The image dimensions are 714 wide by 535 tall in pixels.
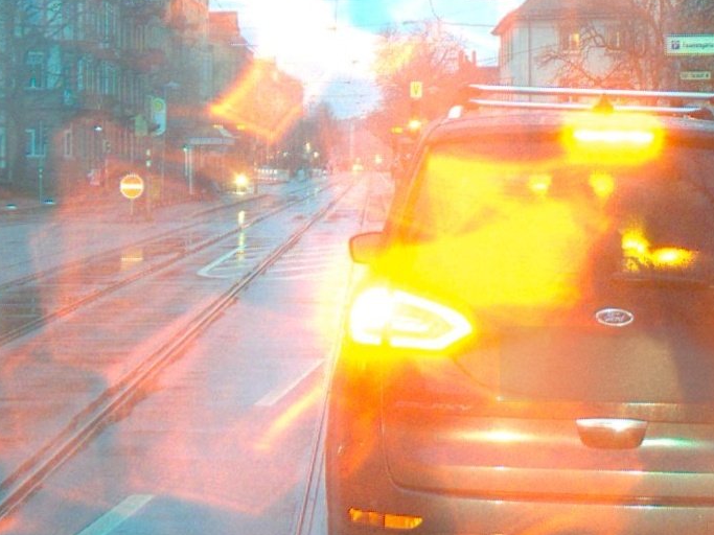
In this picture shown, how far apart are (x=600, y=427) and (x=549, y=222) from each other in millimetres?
616

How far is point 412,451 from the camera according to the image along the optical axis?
524cm

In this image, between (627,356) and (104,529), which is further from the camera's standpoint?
(104,529)

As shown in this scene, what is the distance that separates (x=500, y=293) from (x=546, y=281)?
0.17 metres

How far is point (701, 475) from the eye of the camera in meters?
5.05

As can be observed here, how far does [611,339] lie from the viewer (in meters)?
5.15

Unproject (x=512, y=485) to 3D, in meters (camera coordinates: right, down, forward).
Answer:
(0.47, 0.63, 5.12)

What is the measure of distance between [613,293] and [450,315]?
0.50 m

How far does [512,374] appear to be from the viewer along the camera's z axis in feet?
16.9

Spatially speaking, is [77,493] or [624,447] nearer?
[624,447]

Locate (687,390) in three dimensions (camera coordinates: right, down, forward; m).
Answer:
(1.01, 0.36, 5.10)

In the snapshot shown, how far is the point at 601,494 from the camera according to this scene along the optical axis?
5.08 m

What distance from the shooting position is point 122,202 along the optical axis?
155 feet

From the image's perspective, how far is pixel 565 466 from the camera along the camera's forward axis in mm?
5086

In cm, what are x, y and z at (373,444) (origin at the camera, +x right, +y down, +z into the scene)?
(5, 52, 521)

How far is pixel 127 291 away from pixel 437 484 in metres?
42.8

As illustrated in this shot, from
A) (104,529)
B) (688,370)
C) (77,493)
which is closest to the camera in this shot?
(688,370)

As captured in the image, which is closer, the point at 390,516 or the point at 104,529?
the point at 390,516

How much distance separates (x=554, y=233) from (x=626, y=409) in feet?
1.85

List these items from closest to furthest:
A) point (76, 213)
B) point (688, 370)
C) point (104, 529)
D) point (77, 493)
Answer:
point (688, 370)
point (104, 529)
point (77, 493)
point (76, 213)

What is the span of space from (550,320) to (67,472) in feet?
14.5

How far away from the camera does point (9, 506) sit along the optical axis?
26.1ft

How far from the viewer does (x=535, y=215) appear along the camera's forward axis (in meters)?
5.17
